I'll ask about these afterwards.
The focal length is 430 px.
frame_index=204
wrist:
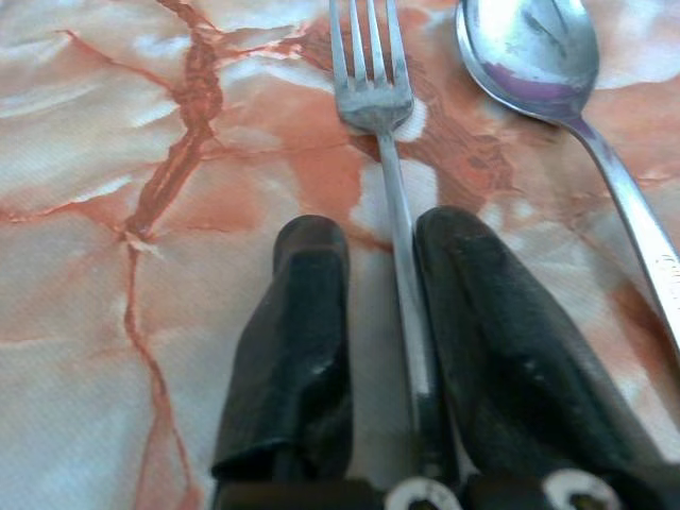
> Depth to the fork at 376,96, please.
About 13.4 cm.
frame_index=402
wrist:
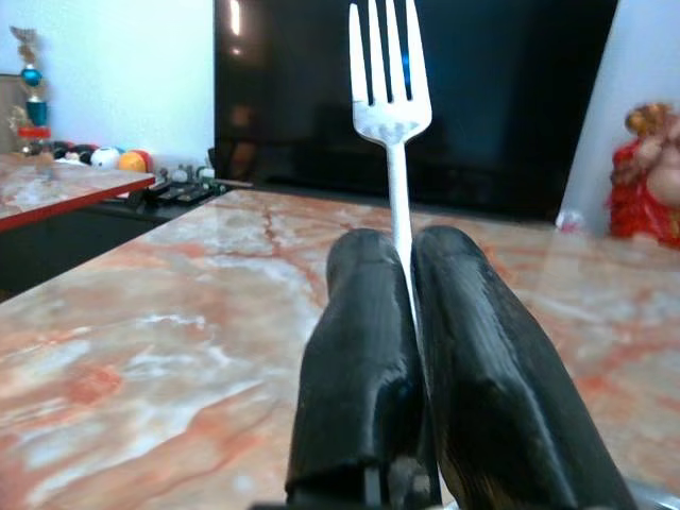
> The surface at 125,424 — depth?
About 27.8 cm.
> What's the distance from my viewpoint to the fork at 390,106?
About 12.1 cm.
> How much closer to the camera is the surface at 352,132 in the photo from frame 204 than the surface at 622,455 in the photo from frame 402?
16.4 cm.
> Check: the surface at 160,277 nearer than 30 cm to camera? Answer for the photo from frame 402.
Nope.
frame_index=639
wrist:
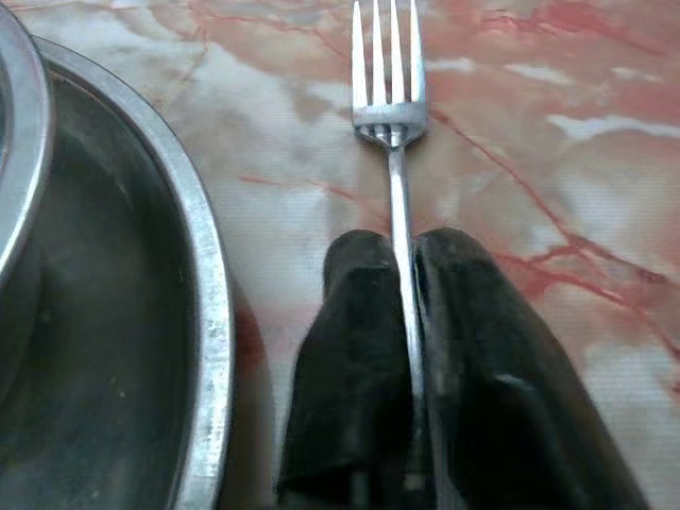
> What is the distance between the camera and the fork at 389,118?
About 13.2 cm.
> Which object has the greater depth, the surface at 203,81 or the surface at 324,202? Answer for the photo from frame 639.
The surface at 203,81.
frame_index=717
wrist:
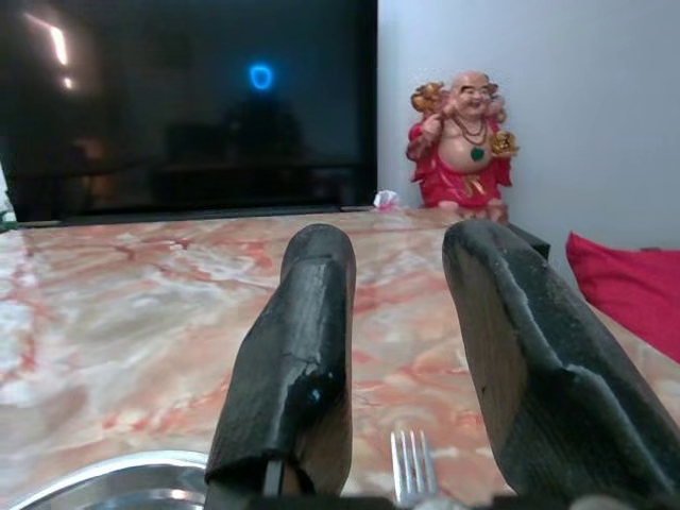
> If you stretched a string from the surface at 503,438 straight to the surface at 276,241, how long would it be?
About 64.0 cm.
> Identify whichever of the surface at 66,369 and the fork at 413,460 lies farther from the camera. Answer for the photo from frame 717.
The surface at 66,369.
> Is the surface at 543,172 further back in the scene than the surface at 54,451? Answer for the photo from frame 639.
Yep.
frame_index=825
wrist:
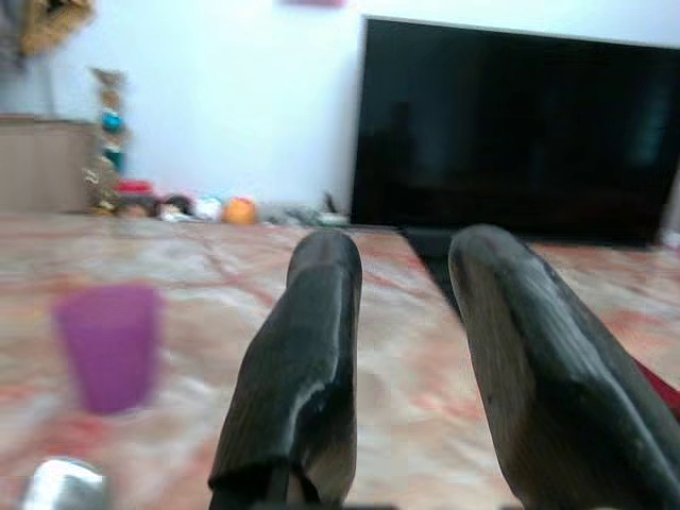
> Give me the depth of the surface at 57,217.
About 88.9 cm.
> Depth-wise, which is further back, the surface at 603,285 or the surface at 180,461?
The surface at 603,285.
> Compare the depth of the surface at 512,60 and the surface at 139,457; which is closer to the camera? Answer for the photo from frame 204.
The surface at 139,457.
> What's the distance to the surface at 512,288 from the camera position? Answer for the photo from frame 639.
About 7.5 cm.
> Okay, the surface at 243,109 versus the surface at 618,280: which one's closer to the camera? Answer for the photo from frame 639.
The surface at 618,280.
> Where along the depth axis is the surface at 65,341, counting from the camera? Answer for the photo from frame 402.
About 35.6 cm.
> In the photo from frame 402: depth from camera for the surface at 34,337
About 35.9 cm.
